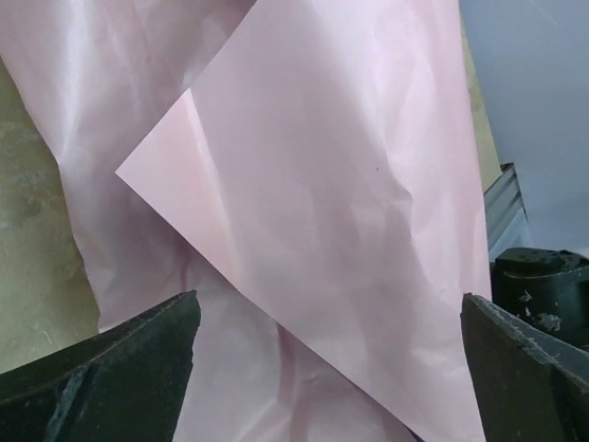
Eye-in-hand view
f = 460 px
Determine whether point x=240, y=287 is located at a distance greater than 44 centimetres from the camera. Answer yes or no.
no

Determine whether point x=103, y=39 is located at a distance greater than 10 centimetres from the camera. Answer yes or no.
yes

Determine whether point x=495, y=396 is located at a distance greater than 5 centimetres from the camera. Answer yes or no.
yes

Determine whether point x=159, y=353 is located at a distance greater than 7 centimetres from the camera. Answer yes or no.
yes

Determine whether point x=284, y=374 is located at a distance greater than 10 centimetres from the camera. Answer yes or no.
yes

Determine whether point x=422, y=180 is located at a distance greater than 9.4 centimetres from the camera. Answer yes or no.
yes

